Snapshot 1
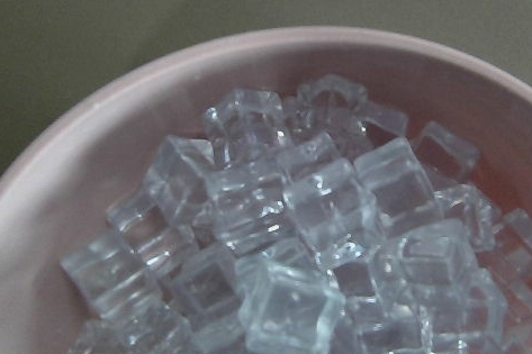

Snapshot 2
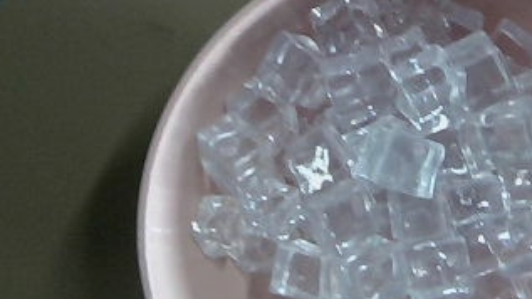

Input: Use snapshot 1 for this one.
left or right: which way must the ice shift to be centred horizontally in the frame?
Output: Left
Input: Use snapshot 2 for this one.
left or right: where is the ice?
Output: Right
